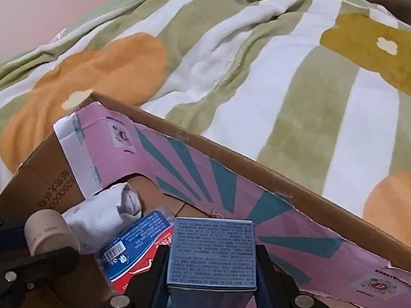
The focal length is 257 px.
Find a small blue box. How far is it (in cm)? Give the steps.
Position in the image: (211, 254)
Endpoints: (166, 264), (256, 267)
Size in pixels = √((256 - 166)² + (267 - 264)²) = 90 px
Physical size ≈ 3.7 cm
Depth = focal length · physical size / size in pixels = 257 · 3.7 / 90 = 10.6 cm
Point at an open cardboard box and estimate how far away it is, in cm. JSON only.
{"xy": [331, 209], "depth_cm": 10.8}
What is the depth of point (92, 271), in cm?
21.4
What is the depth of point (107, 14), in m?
0.366
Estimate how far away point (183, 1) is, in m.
0.342
